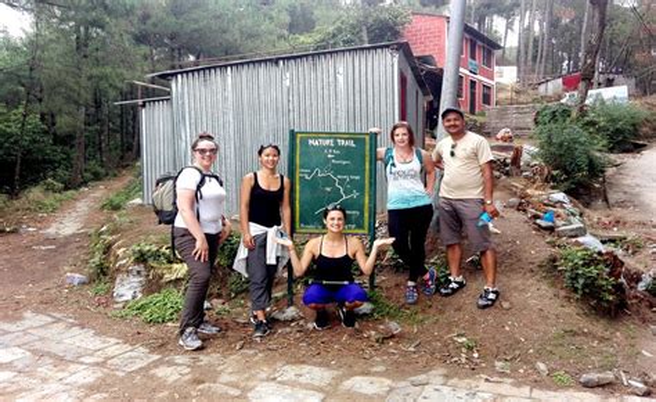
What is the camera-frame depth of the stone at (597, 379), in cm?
343.0
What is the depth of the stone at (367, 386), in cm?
346.0
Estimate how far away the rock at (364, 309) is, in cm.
467.2
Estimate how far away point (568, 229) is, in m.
5.797
